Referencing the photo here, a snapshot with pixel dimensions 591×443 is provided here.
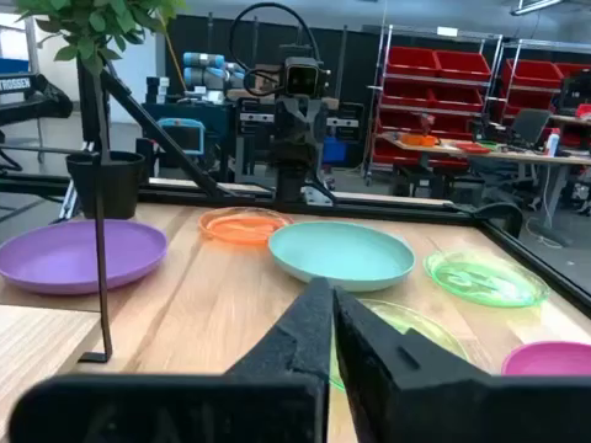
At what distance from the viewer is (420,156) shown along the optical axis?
10.417 ft

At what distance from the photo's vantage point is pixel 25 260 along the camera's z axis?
0.46m

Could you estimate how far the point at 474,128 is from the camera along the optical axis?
3.62 m

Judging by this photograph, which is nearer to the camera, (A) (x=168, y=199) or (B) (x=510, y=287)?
(B) (x=510, y=287)

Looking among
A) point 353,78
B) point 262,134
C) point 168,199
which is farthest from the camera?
point 353,78

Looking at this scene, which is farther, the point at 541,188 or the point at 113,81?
the point at 541,188

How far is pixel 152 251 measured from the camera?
1.685ft

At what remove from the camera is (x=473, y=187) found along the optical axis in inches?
117.80

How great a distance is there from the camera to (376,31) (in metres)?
4.43

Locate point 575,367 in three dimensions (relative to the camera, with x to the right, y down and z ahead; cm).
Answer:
(25.8, 13.4, 36.8)

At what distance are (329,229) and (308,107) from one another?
7.25 inches

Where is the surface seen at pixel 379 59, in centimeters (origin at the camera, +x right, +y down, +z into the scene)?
(92.5, -178.2, 439.9)

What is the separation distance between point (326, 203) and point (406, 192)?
7.941 ft

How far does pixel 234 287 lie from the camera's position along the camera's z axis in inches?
18.78

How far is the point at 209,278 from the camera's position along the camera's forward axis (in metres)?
0.49

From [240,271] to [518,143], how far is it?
3562 millimetres

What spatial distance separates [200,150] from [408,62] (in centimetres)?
278.9

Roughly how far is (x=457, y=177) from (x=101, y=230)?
10.064ft

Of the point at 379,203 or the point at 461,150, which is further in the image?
the point at 461,150

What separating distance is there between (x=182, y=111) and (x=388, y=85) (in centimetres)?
263.5

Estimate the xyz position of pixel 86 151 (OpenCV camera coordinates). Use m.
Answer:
(-0.347, -0.116, 0.652)

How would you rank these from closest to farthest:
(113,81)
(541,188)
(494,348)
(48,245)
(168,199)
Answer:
(494,348), (48,245), (113,81), (168,199), (541,188)

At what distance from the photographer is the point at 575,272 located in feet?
8.93
